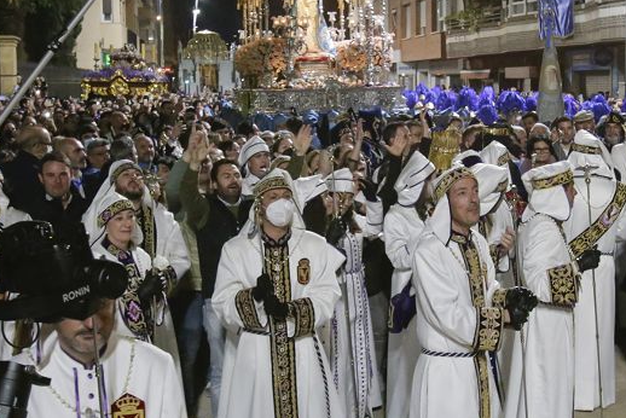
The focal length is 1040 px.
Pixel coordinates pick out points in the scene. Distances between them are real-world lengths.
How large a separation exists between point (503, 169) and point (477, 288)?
153cm

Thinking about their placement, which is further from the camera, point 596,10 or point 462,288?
point 596,10

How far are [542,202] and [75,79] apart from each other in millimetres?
35573

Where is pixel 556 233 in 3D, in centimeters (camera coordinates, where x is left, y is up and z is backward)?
(-154, -16, -663)

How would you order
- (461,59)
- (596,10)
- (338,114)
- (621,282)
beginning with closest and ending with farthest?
(621,282) < (338,114) < (596,10) < (461,59)

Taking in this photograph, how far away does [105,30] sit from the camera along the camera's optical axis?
6527 cm

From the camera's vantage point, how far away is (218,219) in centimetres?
748

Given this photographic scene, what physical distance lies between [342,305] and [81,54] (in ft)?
185

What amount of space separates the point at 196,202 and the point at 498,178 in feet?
7.16

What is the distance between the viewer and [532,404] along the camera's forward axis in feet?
22.5

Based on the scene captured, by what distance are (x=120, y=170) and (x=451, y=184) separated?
229cm

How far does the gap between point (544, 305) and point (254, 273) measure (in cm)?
205

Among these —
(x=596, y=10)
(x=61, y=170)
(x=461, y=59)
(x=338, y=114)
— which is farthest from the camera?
(x=461, y=59)

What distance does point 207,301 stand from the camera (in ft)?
24.3

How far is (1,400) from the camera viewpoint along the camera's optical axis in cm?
243

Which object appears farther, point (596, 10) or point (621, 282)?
point (596, 10)

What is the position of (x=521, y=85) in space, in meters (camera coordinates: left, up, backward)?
(-8.95, 5.32, -45.03)

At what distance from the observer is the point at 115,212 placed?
5974mm

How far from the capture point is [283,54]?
26.5 m

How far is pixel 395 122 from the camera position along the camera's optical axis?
9.43 meters

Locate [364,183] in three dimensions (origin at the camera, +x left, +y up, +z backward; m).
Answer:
(-0.43, 0.22, -8.82)

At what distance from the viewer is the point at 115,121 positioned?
1427 cm

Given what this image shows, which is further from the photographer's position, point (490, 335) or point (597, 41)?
point (597, 41)
